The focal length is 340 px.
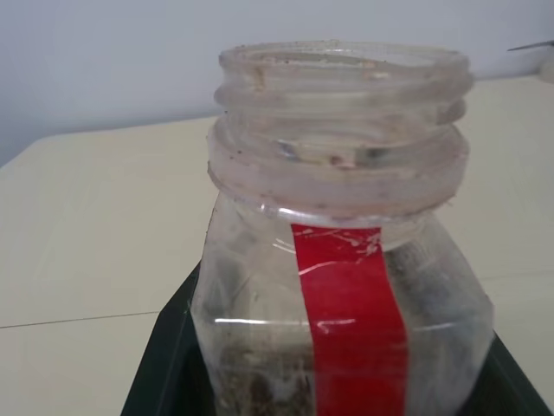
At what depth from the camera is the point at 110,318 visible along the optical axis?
0.728 feet

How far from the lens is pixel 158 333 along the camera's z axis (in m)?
0.066

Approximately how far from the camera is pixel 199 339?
6.4 cm

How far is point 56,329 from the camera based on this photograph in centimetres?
22.1

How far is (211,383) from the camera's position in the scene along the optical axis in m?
0.063

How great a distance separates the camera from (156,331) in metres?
0.066

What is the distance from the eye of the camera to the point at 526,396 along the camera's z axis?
5.9 centimetres

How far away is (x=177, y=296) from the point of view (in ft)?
0.243
